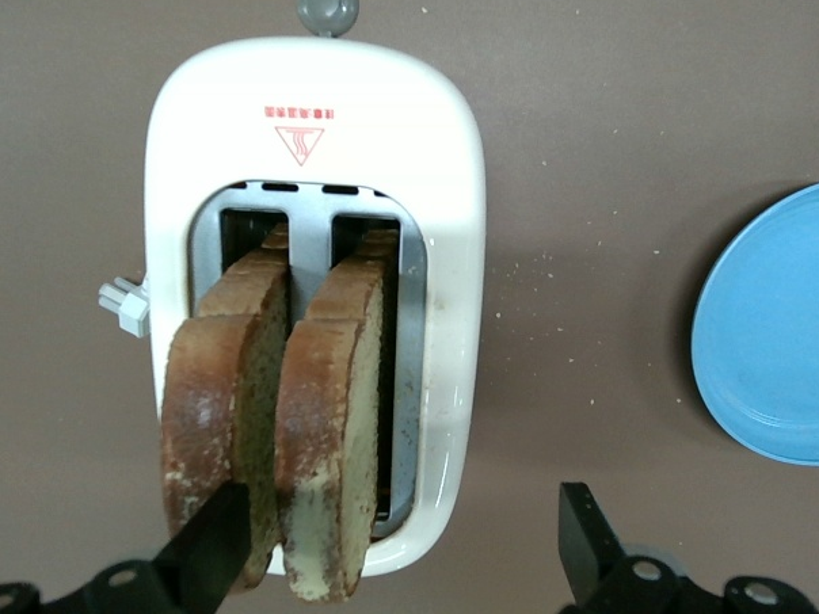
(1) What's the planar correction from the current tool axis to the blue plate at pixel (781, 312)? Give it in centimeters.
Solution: 24.6cm right, 3.3cm up
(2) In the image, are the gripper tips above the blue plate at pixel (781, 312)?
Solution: no
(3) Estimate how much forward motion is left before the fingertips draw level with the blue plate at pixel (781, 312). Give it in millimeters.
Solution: 198mm
